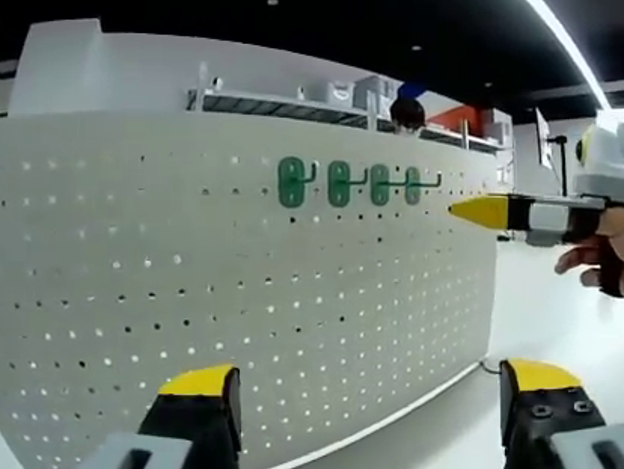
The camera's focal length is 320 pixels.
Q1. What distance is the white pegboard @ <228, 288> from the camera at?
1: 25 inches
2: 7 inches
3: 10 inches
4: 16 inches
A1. 3

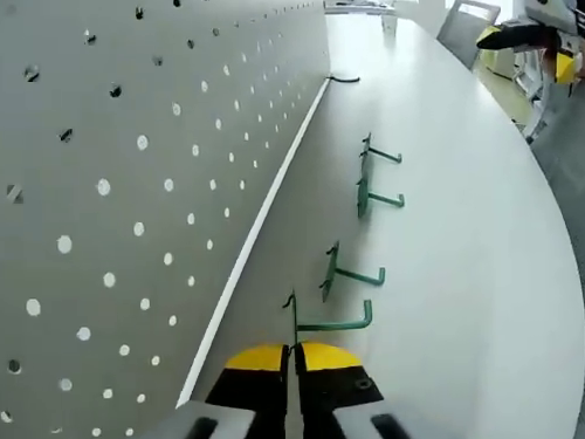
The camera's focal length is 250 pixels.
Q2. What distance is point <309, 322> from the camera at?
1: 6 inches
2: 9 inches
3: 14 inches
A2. 1

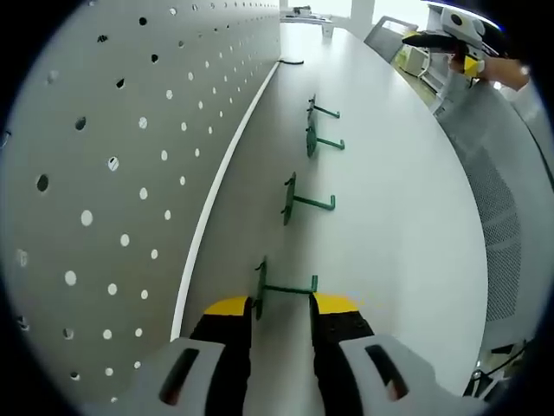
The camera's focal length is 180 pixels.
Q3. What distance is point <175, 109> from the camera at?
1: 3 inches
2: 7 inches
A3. 1

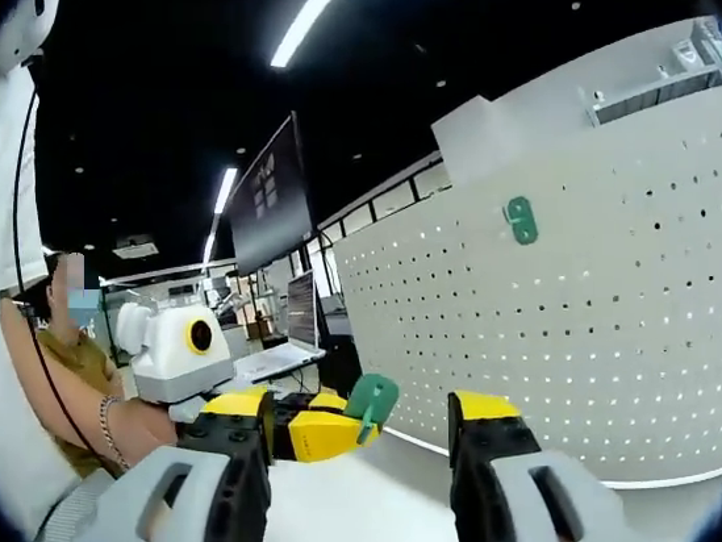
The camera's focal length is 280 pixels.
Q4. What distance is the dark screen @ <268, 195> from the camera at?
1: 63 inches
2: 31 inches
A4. 2

